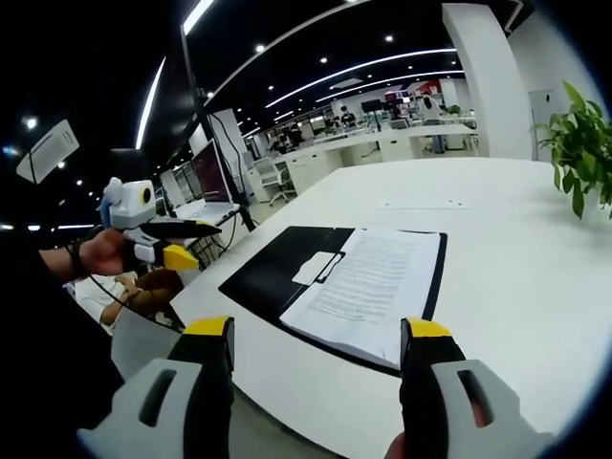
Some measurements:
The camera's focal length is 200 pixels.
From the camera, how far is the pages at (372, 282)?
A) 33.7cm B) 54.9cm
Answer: A
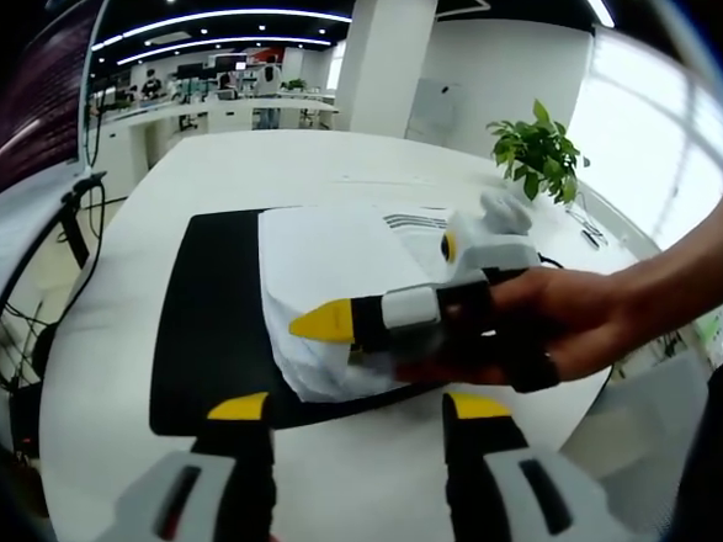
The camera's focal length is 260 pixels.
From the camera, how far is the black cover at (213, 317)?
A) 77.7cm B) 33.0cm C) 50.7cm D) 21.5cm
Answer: D
